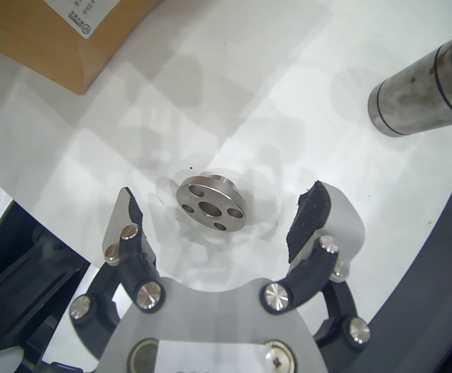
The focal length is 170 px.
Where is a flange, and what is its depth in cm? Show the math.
Position in the image: (211, 208)
Opposite edges: (182, 182), (246, 219)
Apparent size = √((246 - 182)² + (219 - 182)²) = 74 px
Actual size ≈ 5.4 cm
Depth = focal length × actual size / apparent size = 170 × 5.4 / 74 = 12.4 cm
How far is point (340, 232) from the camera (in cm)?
7.4
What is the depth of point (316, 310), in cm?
15.0
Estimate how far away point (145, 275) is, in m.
0.07
